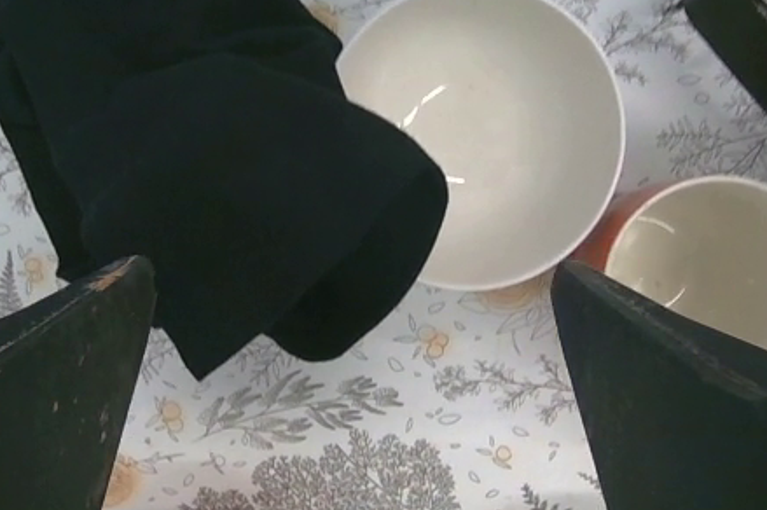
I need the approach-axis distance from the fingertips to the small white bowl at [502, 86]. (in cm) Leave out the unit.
14.8
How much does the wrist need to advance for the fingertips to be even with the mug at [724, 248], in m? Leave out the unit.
0.097
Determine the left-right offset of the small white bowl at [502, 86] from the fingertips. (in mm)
right: 64
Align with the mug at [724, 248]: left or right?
right
